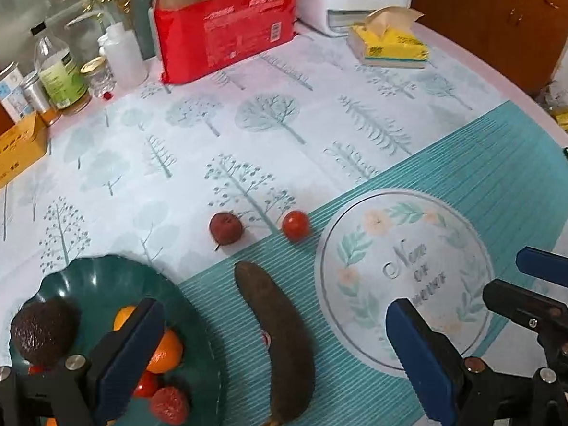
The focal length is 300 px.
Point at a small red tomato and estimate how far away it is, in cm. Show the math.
Pixel: (296, 226)
Endpoints: (295, 210), (295, 241)
Span in pixels = 241 - 210 = 31 px
Physical span ≈ 2.8 cm
Depth = focal length × physical span / span in pixels = 300 × 2.8 / 31 = 27.1 cm
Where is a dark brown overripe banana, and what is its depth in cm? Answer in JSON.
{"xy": [290, 352], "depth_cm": 20.3}
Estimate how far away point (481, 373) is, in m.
0.058
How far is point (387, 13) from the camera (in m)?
0.391
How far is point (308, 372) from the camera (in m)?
0.201
